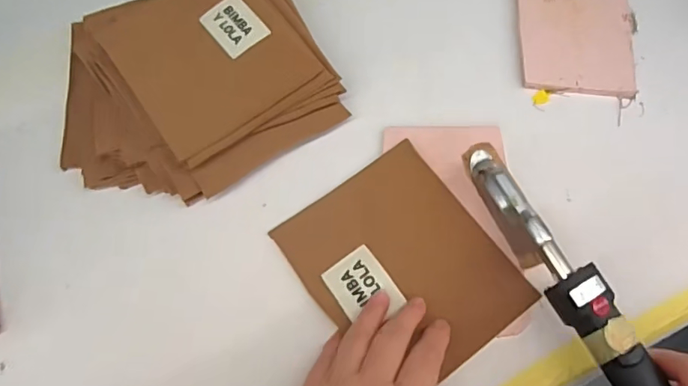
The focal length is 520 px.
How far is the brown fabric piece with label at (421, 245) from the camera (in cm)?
39.8
